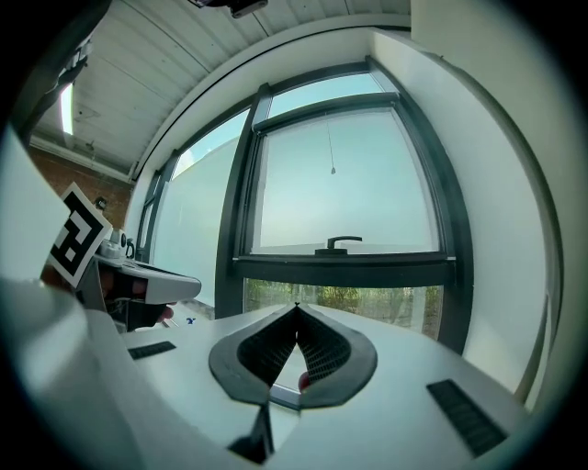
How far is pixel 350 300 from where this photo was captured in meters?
0.487

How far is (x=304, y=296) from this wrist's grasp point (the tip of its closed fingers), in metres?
0.493

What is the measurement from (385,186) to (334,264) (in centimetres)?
37.7

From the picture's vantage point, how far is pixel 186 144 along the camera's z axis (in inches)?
56.76

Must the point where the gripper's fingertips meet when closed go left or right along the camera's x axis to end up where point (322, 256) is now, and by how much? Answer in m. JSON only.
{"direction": "right", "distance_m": 0.095}

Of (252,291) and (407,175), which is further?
(252,291)

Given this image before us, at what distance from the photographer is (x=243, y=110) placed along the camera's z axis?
3.446 ft

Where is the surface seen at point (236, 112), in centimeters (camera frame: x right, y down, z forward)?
(-61.2, -125.7, 108.0)

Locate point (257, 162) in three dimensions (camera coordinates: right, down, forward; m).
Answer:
(-0.218, -0.408, 0.718)

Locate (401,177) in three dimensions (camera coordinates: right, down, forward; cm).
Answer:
(43.0, -23.7, 46.8)

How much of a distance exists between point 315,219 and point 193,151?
5.989 feet

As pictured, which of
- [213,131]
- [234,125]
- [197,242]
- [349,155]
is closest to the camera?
[349,155]

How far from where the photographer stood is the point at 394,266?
374 millimetres

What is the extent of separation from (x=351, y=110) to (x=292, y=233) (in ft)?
2.342

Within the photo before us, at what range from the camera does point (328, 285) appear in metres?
0.441

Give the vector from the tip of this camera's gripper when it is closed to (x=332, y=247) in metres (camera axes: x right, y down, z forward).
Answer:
(0.136, -0.008, 0.384)

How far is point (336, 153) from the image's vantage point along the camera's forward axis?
23.34 inches

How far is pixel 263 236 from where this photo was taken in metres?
0.651

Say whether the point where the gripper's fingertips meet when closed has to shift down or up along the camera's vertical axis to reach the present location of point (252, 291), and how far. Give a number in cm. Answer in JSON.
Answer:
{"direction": "down", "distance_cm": 22.9}

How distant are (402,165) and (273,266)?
27.12 inches

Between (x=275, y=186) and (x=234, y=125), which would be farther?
(x=234, y=125)

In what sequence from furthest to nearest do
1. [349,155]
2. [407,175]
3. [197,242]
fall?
1. [197,242]
2. [349,155]
3. [407,175]

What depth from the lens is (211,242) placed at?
784 millimetres

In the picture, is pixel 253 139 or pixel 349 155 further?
pixel 253 139

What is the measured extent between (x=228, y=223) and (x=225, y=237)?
2.56 inches

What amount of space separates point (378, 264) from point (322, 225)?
261 millimetres

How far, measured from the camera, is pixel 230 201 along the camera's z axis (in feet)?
2.062
